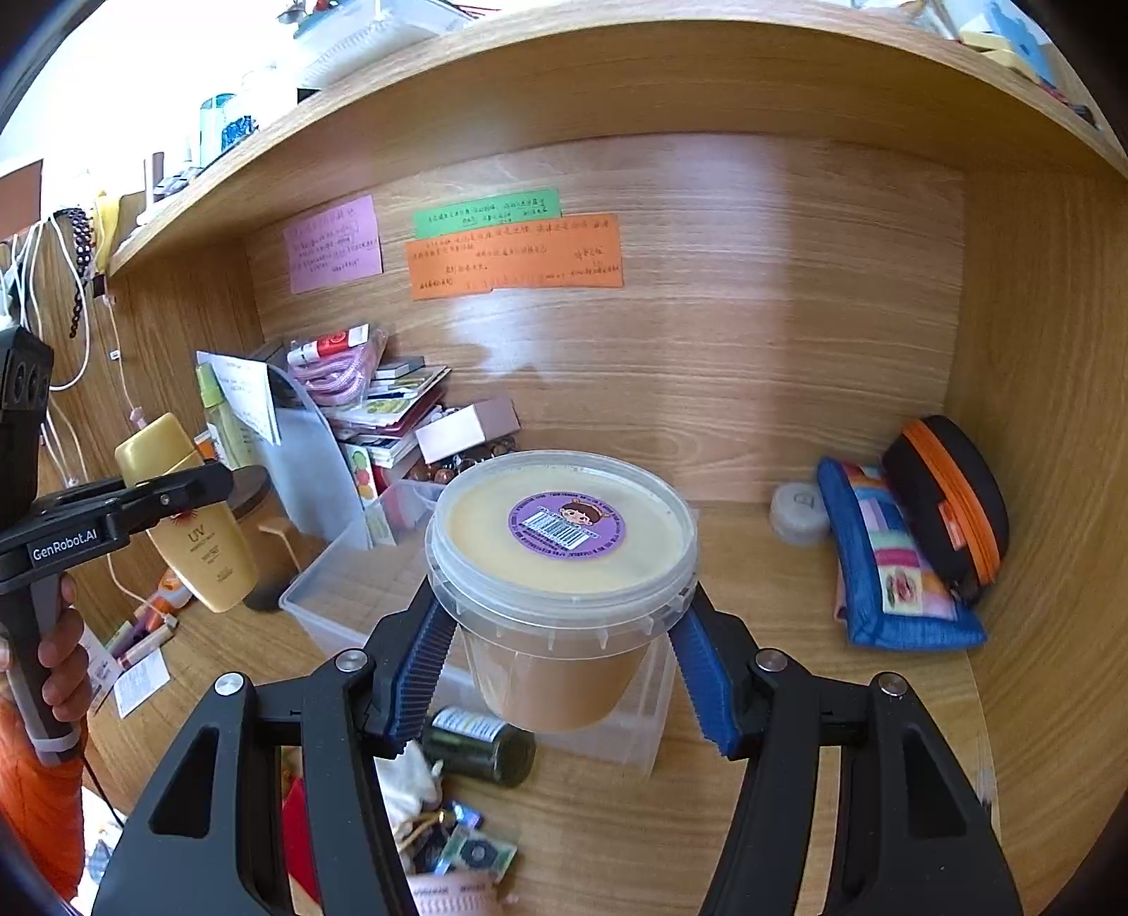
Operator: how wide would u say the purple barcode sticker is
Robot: About 2.8 centimetres
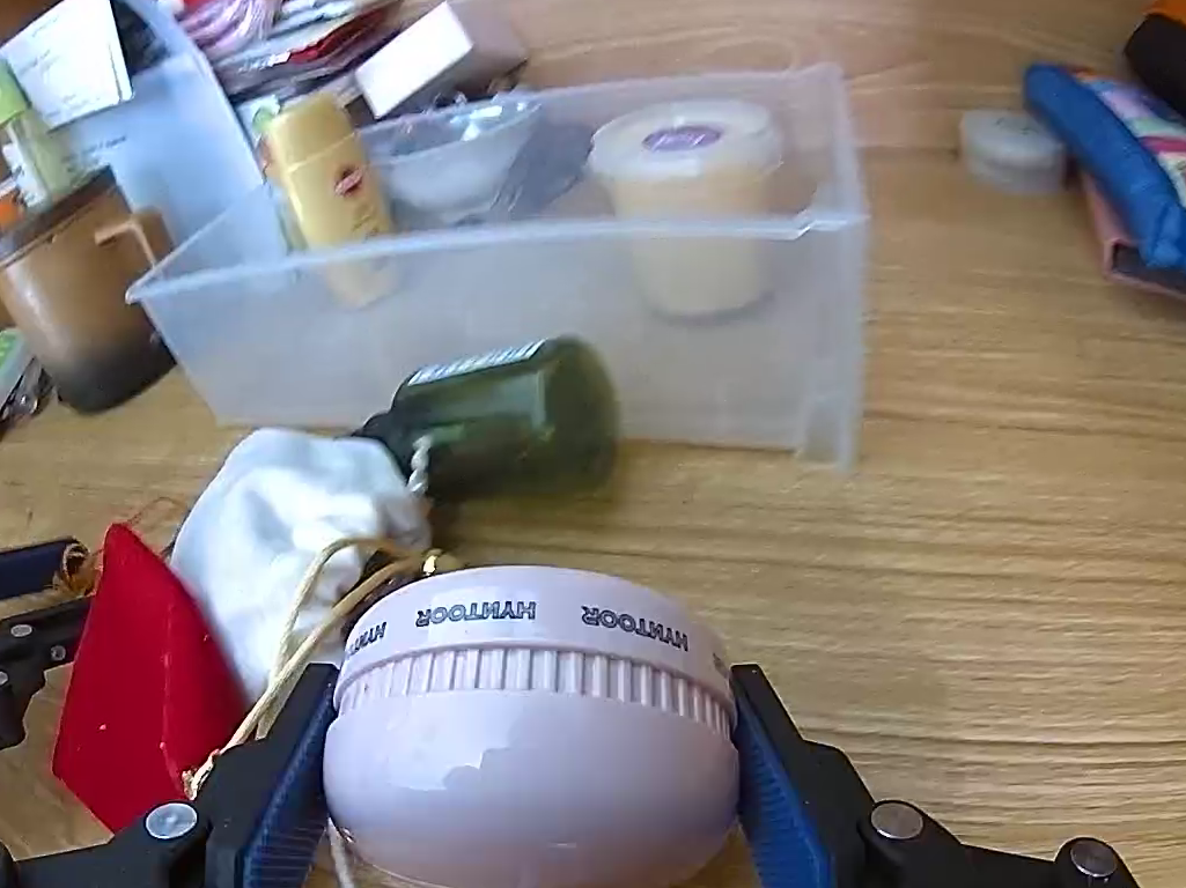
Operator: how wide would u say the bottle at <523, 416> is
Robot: About 3.6 centimetres
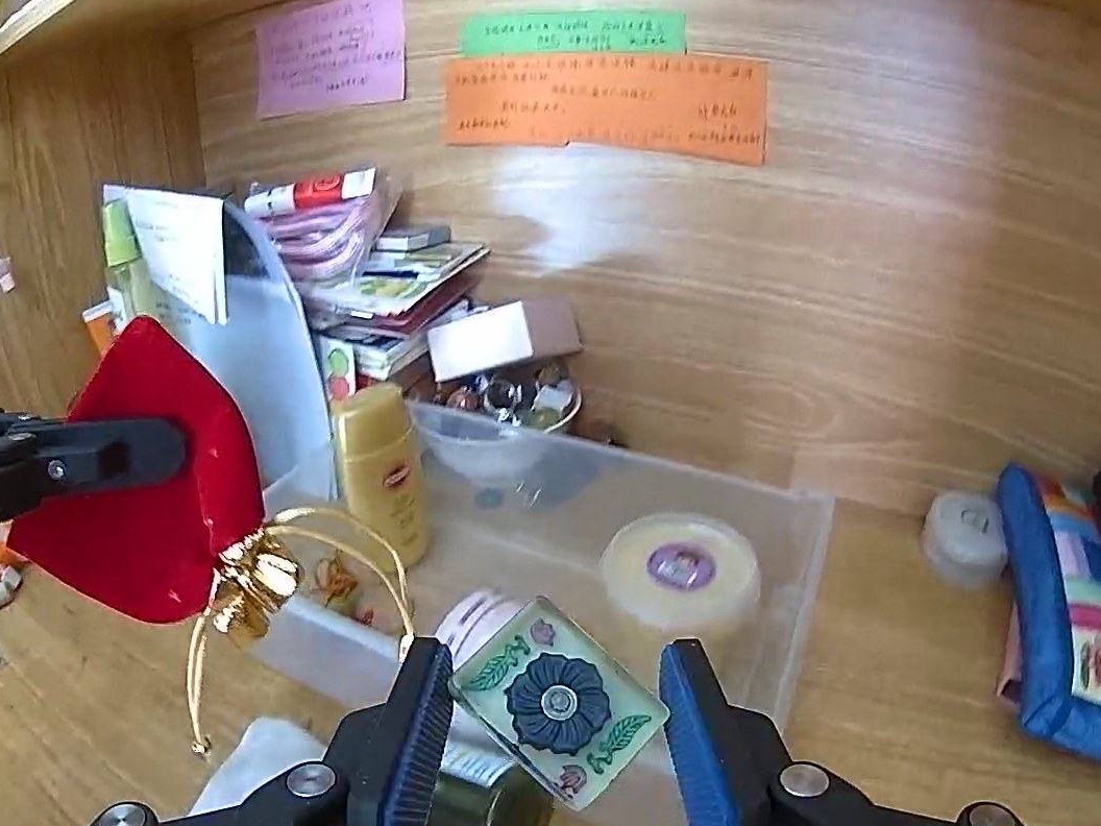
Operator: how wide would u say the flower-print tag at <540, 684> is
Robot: About 3.4 centimetres
